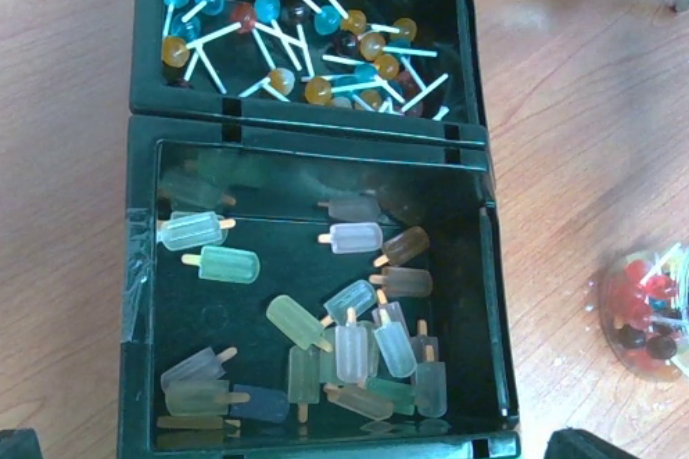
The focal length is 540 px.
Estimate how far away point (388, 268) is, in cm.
27.7
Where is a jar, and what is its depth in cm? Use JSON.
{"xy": [668, 300], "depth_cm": 29.2}
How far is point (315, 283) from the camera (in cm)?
26.9
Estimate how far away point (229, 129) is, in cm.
19.0
